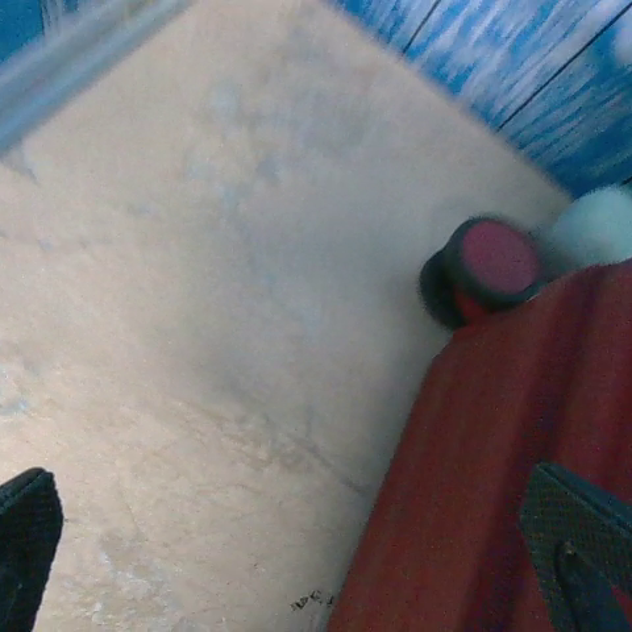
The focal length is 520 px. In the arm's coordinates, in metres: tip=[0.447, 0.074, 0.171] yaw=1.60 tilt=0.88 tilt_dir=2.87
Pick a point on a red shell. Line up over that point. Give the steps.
Red shell: pixel (574, 421)
Going straight down, the gripper lands at: (175, 503)
Offset right in the image ~ 0.107 m
Offset up in the image ~ 0.023 m
Image right, in the arm's axes = (cos(yaw), sin(yaw)) = (cos(1.60), sin(1.60)) = (-0.029, 1.000)
Image up, in the arm's axes = (-sin(yaw), cos(yaw)) = (-1.000, -0.029)
Move = offset right * image right + offset up * image up = 0.107 * (-0.029, 1.000) + 0.023 * (-1.000, -0.029) = (-0.026, 0.106) m
New position = tip + move = (0.447, 0.074) + (-0.026, 0.106) = (0.421, 0.180) m
Distance to move = sqrt((-0.026)**2 + 0.106**2) = 0.109 m
Lined up to begin with (within 0.02 m)? 0.109 >= 0.02, so no
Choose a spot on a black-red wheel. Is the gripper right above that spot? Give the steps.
Black-red wheel: pixel (482, 270)
Going straight down, the gripper lands at: (175, 503)
Offset right in the image ~ 0.144 m
Offset up in the image ~ 0.115 m
Image right, in the arm's axes = (cos(yaw), sin(yaw)) = (cos(1.60), sin(1.60)) = (-0.029, 1.000)
Image up, in the arm's axes = (-sin(yaw), cos(yaw)) = (-1.000, -0.029)
Move = offset right * image right + offset up * image up = 0.144 * (-0.029, 1.000) + 0.115 * (-1.000, -0.029) = (-0.119, 0.141) m
New position = tip + move = (0.447, 0.074) + (-0.119, 0.141) = (0.328, 0.215) m
Distance to move = sqrt((-0.119)**2 + 0.141**2) = 0.185 m
Lined up (within 0.02 m)? 0.185 >= 0.02, so no
